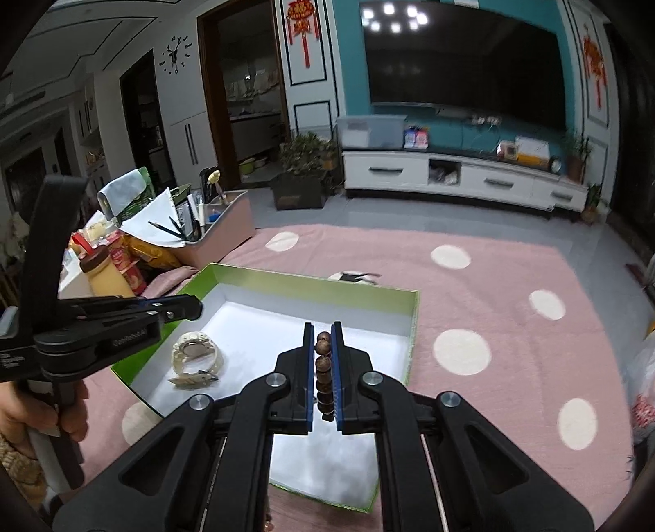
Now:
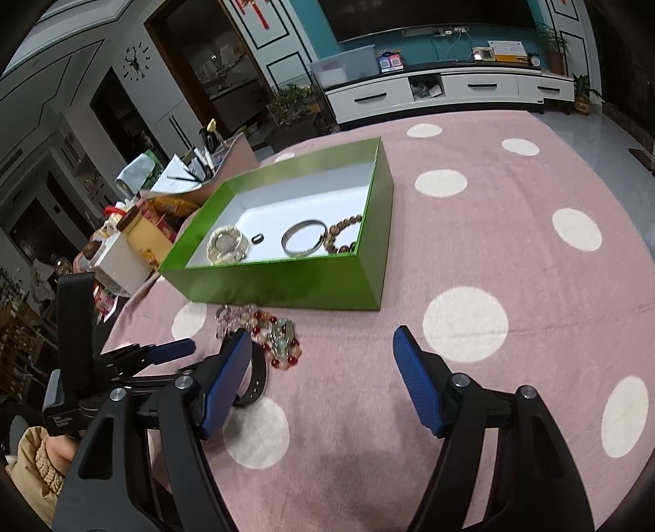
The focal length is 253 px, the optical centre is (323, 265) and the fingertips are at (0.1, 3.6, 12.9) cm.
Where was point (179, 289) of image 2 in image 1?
[132, 390]
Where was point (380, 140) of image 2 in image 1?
[417, 295]
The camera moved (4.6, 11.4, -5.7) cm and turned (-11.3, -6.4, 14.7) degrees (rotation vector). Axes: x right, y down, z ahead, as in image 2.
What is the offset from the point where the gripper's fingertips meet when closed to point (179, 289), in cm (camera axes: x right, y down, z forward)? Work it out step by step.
Match in image 1: (132, 390)
Lens distortion: too large to triangulate
Estimated depth ≈ 30.8 cm
Right of the camera ≈ -20.0 cm
Down from the camera ≈ 3.3 cm
Offset = (right, down, depth) − fingertips = (-20.0, 3.3, 30.8) − (0.1, 3.6, 12.9) = (-20.1, -0.3, 17.9) cm
Between the fingers? no
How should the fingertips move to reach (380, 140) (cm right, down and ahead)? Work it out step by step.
Match in image 1: (417, 295)
Lens distortion: too large to triangulate
Estimated depth ≈ 27.8 cm
Right of the camera ≈ 7.0 cm
Down from the camera ≈ -15.4 cm
Offset = (right, down, depth) − fingertips = (7.0, -15.4, 27.8) − (0.1, 3.6, 12.9) = (6.9, -19.0, 14.9) cm
Between the fingers? no
